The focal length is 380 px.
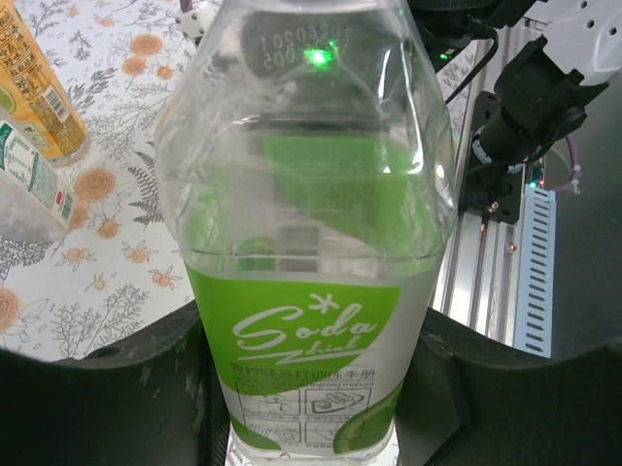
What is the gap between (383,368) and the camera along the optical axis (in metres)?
0.087

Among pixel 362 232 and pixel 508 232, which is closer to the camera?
pixel 362 232

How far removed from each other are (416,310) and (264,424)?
53 mm

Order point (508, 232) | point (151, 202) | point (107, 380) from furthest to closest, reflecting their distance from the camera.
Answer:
point (508, 232) > point (151, 202) > point (107, 380)

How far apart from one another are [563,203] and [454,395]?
1.657ft

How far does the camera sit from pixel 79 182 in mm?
399

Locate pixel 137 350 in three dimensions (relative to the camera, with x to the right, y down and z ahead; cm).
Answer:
(-3.4, 2.3, 7.5)

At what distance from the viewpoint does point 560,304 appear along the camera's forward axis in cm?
41.0

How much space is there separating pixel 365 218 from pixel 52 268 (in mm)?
383

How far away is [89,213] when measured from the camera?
38.6 centimetres

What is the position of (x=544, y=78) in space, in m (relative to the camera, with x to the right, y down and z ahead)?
(0.222, -0.146, 0.353)

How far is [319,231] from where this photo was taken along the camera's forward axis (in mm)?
70

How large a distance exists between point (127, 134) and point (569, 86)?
1.478 feet

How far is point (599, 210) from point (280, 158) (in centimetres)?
54.8

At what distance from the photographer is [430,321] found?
3.81 inches

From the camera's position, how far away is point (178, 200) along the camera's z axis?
0.237ft

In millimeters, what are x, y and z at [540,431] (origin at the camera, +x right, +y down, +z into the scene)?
(29, 24, 46)

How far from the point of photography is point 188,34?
0.245m

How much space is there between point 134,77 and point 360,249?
498mm

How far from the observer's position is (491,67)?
0.562m

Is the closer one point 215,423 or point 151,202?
point 215,423

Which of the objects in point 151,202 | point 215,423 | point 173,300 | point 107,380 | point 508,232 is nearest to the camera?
point 107,380

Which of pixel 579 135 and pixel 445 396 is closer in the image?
pixel 445 396
